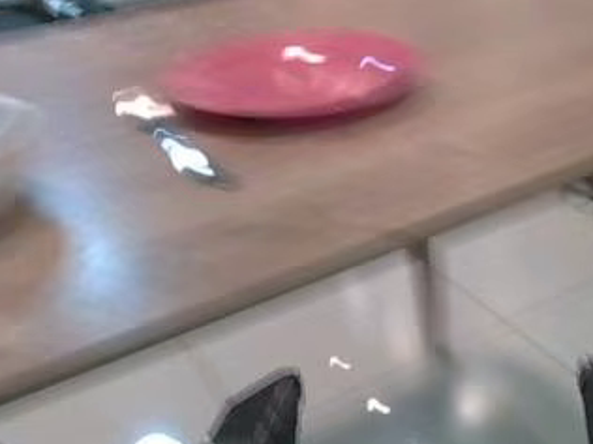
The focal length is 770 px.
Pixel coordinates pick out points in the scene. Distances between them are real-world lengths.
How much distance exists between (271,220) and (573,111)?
0.828 ft

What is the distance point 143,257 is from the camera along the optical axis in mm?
435

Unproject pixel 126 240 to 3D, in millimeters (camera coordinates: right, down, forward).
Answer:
(-96, 12, 454)

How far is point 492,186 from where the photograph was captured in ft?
1.495

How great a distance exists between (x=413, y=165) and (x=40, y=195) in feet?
0.800

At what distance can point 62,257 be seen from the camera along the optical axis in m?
0.444

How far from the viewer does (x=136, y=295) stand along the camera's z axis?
0.403 meters

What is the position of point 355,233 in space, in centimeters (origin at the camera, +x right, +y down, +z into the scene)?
(3.3, 0.7, 42.4)

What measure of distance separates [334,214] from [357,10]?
0.540 metres

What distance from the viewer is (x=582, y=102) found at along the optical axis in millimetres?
568

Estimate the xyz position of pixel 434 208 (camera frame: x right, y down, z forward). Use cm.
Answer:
(8.0, -0.7, 43.9)

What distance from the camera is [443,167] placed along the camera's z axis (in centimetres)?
48.6

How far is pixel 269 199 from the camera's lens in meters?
0.480

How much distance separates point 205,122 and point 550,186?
280 mm

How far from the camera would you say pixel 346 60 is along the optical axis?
687mm

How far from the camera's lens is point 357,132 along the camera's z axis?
0.564m
